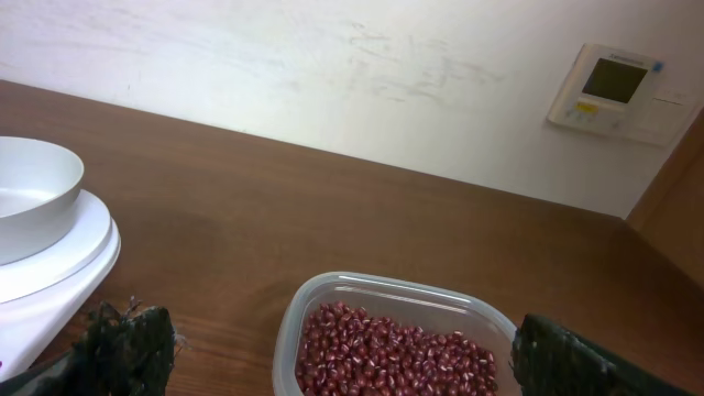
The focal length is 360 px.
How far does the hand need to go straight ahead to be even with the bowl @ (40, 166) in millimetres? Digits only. 202
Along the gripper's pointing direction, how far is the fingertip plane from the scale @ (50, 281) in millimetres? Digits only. 124
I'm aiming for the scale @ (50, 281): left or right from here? left
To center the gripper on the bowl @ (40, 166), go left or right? left
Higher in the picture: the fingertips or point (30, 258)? point (30, 258)
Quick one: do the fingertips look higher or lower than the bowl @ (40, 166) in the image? lower
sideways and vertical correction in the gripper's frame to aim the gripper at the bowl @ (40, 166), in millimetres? left 256; down 27
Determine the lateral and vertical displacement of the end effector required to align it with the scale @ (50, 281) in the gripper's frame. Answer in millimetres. left 207; down 83
